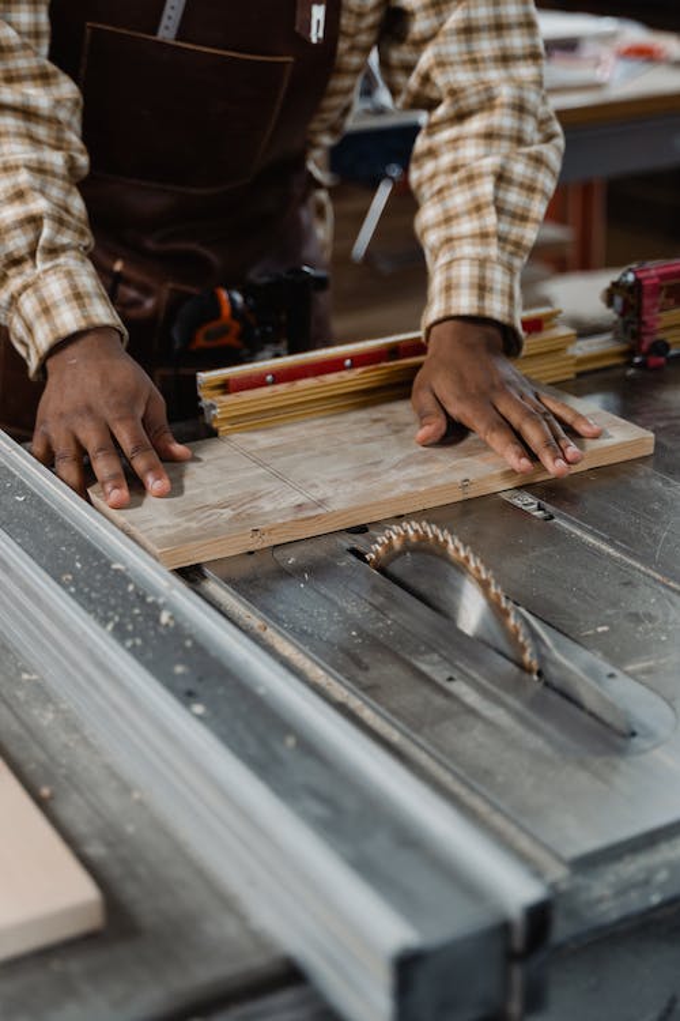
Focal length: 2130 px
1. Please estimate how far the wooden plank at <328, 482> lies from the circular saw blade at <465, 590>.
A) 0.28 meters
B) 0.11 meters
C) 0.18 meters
A)
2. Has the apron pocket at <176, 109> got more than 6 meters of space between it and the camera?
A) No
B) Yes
A)
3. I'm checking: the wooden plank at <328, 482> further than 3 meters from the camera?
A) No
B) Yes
A)
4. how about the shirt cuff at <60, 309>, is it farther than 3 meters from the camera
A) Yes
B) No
B)
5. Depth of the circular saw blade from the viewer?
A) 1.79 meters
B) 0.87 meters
A)
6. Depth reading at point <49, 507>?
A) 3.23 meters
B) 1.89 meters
B)
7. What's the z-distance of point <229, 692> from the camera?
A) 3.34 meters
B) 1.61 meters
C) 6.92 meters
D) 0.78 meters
B)
